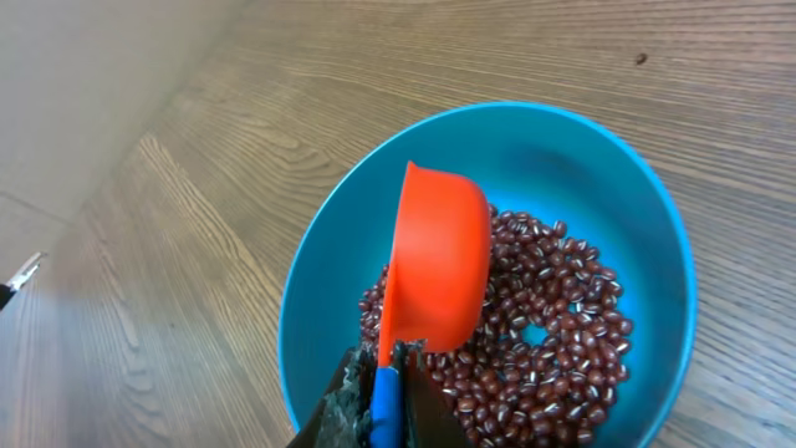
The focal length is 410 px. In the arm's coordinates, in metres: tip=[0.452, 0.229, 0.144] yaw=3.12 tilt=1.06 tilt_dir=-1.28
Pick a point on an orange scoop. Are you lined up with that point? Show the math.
Orange scoop: at (434, 254)
Where the gripper would land if lowered straight down: (393, 370)
Offset right in the picture ≈ 0.009 m
Offset up in the picture ≈ 0.031 m
Picture right, in the arm's axes = (cos(yaw), sin(yaw)) = (cos(3.12), sin(3.12)) = (-1.000, 0.022)
Picture up, in the arm's axes = (-sin(yaw), cos(yaw)) = (-0.022, -1.000)
Move = offset right × picture right + offset up × picture up = 0.009 × (-1.000, 0.022) + 0.031 × (-0.022, -1.000) = (-0.010, -0.031) m
Target = tip + move = (0.452, 0.229) + (-0.010, -0.031) = (0.442, 0.198) m
Length of the move = √((-0.010)² + (-0.031)²) = 0.033 m
Lined up (within 0.02 m)? 0.033 ≥ 0.02, so no
